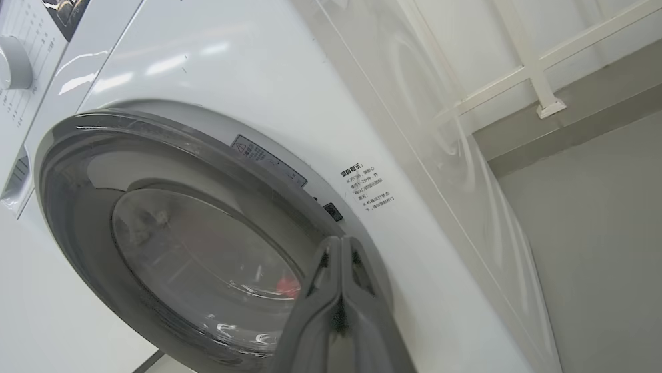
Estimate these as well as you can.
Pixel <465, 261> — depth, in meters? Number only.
0.311
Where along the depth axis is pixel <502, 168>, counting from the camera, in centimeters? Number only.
107.0
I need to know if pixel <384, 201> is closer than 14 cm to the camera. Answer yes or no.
no
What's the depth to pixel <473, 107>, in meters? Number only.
1.198
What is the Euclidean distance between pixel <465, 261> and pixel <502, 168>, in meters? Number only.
0.880
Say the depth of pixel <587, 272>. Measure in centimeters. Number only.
61.6
